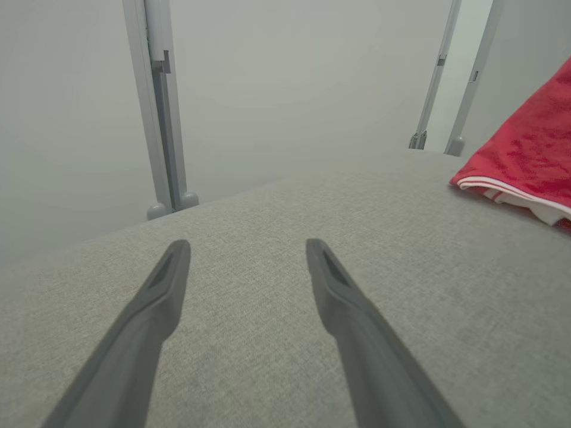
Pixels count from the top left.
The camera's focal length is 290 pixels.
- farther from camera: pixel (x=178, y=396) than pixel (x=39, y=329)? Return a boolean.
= false
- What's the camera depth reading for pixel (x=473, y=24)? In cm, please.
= 98
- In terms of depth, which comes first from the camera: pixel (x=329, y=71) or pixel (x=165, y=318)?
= pixel (x=165, y=318)
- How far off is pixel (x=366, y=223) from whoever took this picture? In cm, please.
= 27
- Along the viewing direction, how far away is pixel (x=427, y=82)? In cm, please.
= 106
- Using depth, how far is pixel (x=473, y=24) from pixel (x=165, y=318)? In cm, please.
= 126
